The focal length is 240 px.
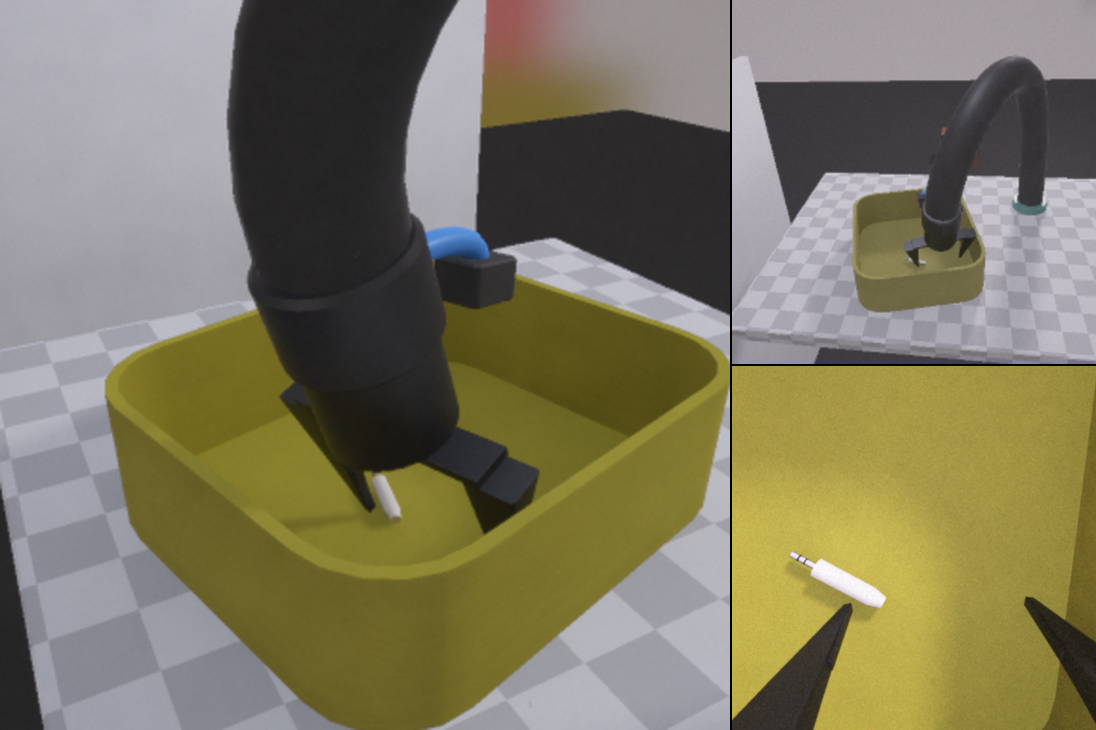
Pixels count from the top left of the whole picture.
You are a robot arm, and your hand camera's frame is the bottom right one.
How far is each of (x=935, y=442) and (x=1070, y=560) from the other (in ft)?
0.320

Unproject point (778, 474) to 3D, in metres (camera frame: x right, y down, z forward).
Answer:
(-0.067, -0.037, 0.122)

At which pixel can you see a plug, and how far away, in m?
(842, 581), 0.121 m

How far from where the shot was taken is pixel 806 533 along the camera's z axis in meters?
0.127

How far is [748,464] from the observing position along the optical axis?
0.121 meters

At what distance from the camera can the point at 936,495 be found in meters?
0.126

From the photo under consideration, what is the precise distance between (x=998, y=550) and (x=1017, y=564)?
0.044 feet

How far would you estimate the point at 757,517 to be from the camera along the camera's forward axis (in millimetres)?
125

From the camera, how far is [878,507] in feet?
0.413

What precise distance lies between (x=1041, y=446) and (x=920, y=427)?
0.208 ft

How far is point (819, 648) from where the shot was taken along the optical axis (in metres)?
0.098

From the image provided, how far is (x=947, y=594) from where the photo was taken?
133 mm

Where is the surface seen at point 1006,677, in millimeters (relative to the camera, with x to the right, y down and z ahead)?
(55, 76, 141)

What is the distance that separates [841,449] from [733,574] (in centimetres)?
8.6

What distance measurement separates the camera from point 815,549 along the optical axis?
128mm

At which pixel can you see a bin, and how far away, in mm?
(921, 530), 128 mm
